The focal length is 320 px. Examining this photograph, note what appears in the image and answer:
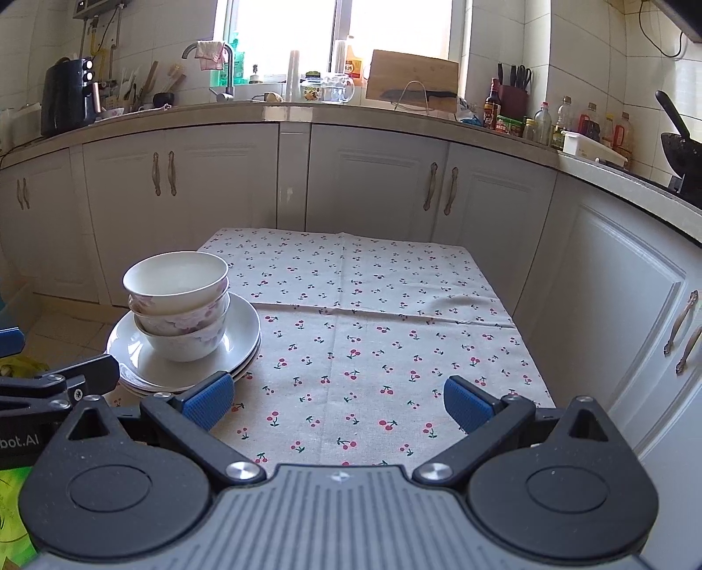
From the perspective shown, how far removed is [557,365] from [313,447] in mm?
819

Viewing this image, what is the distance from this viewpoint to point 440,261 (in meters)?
0.616

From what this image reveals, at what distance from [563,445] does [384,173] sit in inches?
34.47

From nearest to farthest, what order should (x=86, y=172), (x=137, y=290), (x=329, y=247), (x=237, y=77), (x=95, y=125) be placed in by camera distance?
(x=137, y=290), (x=329, y=247), (x=95, y=125), (x=86, y=172), (x=237, y=77)

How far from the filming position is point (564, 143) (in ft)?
2.578

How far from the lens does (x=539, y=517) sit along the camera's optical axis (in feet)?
0.112

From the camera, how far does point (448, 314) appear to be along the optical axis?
1.506 feet

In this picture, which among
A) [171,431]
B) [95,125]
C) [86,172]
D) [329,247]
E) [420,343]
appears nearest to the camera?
[171,431]

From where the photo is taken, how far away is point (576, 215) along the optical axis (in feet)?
2.324

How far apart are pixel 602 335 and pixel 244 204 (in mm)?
1024

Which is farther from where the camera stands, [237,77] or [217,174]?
[237,77]

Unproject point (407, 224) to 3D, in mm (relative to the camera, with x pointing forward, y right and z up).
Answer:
(915, 195, 220)

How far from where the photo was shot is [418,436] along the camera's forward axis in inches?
11.10

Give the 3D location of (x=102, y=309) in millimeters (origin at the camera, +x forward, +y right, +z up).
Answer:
(1132, -1012, -36)

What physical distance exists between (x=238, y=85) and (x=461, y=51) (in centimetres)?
96.8

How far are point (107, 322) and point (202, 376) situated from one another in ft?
4.048

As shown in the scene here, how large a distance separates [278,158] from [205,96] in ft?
2.262

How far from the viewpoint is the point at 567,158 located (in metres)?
0.662

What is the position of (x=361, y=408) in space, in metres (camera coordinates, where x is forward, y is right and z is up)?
(0.307, 0.021, -0.105)

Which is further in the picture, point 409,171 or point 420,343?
point 409,171

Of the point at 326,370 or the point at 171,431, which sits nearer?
the point at 171,431

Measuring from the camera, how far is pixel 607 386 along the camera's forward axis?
54.8 cm

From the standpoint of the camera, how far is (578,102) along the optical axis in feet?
2.628
